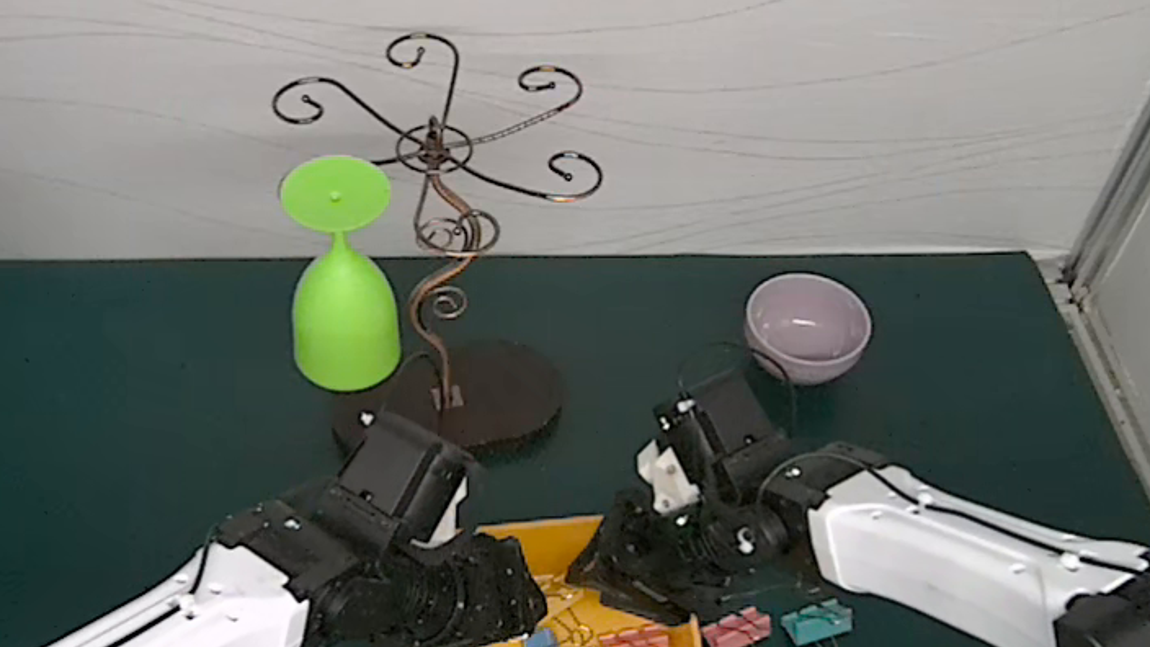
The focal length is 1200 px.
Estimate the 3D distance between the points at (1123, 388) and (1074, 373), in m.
0.089
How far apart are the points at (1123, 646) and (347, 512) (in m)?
0.390
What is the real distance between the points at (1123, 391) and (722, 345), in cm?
42.3
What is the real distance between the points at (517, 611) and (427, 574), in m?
0.071
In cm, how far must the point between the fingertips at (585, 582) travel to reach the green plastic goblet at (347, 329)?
27.0
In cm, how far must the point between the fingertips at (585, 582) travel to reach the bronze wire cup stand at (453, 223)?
30.1
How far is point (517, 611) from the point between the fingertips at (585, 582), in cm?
17.6
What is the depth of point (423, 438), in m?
0.676
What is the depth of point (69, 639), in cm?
52.2
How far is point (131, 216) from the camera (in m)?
1.201
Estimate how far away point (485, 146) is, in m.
0.880
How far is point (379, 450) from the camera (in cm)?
68.2
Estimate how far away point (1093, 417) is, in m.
1.146
